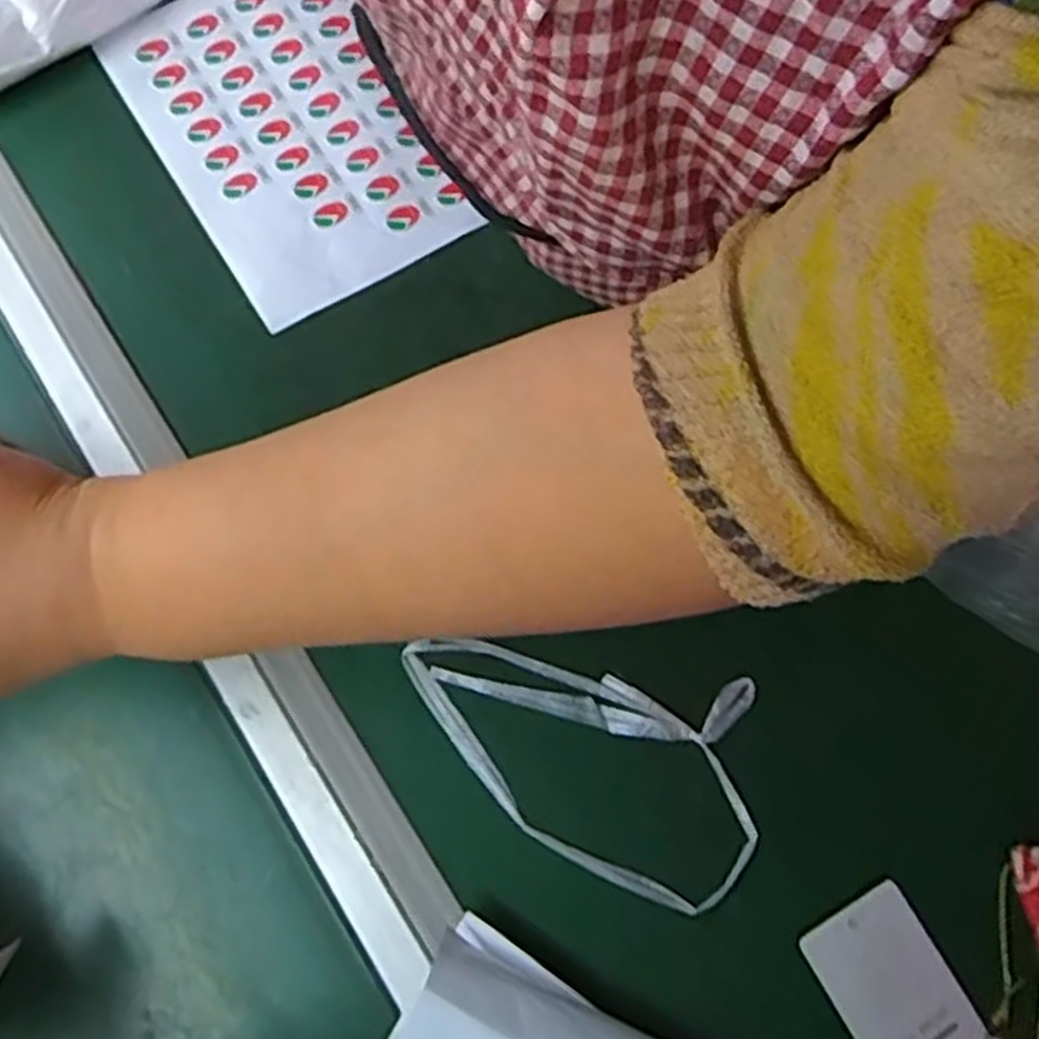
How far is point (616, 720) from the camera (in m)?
0.394
